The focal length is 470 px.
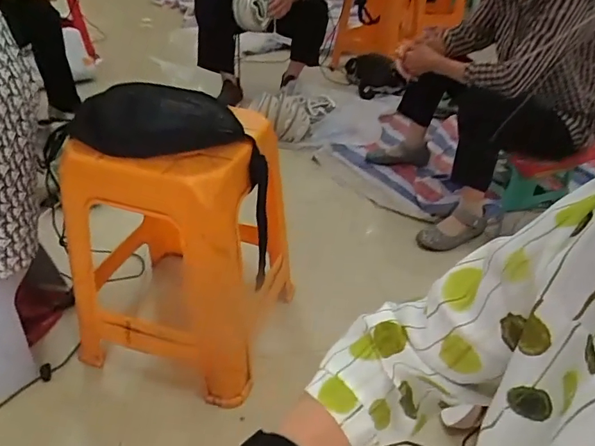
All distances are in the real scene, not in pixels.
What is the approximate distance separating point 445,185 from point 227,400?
1022mm

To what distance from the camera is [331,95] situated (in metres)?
2.148

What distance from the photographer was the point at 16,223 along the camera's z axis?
816mm

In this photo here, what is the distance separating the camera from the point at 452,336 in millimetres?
342

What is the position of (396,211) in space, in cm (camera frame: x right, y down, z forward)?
(31.4, -3.6, 150.4)

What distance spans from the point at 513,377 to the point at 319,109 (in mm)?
1715

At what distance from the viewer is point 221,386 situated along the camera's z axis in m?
0.925

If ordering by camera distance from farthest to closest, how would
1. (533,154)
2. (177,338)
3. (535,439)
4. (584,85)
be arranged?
1. (533,154)
2. (584,85)
3. (177,338)
4. (535,439)

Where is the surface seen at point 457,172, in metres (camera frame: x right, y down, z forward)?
(0.494, -0.158, 1.467)

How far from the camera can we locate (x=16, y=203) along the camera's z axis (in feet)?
2.637

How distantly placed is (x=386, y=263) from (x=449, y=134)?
821 millimetres

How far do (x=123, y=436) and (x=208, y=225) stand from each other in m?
0.519

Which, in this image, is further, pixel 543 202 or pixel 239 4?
pixel 239 4

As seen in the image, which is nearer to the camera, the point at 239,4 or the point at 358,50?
the point at 239,4

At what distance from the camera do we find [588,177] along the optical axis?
164.0 cm

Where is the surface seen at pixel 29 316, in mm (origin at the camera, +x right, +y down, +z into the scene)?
(-589, 205, 1041)

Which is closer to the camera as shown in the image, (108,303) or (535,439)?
(535,439)

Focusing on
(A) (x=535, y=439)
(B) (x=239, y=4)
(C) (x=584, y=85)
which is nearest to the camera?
(A) (x=535, y=439)

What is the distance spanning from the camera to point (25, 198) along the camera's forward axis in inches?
32.63

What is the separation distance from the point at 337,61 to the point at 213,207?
2151 mm

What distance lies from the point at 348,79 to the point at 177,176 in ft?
6.324

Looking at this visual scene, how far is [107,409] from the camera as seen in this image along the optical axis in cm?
94.4

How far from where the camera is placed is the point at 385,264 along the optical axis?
55.42 inches
